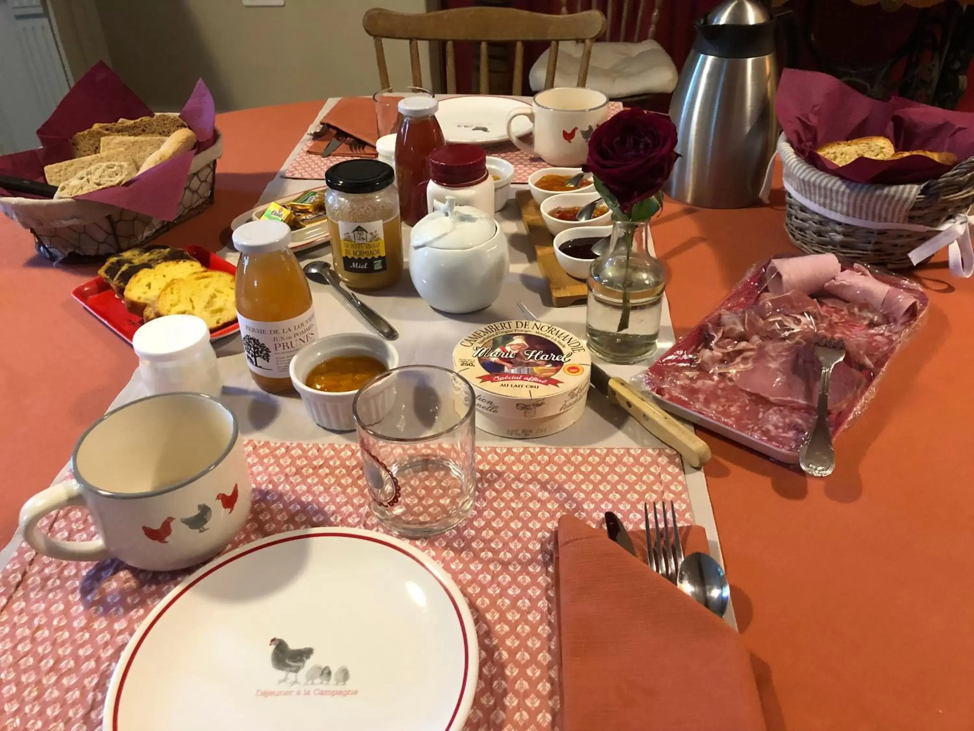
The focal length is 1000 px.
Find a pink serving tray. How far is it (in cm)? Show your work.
Location: (746, 300)
Edge pixels: (651, 392), (921, 318)
Apparent size = √((921 − 651)² + (392 − 318)²) = 280 px
True size ≈ 23.2 cm
Depth = focal length × true size ÷ apparent size = 1000 × 23.2 ÷ 280 = 82.9 cm
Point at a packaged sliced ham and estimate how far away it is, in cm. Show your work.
Location: (778, 350)
Edge pixels: (667, 408), (918, 288)
Apparent size = √((918 − 667)² + (408 − 288)²) = 278 px
True size ≈ 22.9 cm
Depth = focal length × true size ÷ apparent size = 1000 × 22.9 ÷ 278 = 82.4 cm
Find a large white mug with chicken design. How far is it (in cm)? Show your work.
Location: (151, 484)
Edge pixels: (24, 539), (243, 445)
Apparent size = √((243 − 24)² + (539 − 445)²) = 238 px
True size ≈ 15.7 cm
Depth = focal length × true size ÷ apparent size = 1000 × 15.7 ÷ 238 = 66.0 cm
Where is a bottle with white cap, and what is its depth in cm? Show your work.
Location: (272, 303)
Edge pixels: (262, 219), (280, 393)
Apparent size = √((280 − 262)² + (393 − 219)²) = 175 px
True size ≈ 13.9 cm
Depth = focal length × true size ÷ apparent size = 1000 × 13.9 ÷ 175 = 79.4 cm
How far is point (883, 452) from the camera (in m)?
0.77
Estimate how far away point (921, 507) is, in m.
0.72
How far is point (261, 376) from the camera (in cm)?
82.4
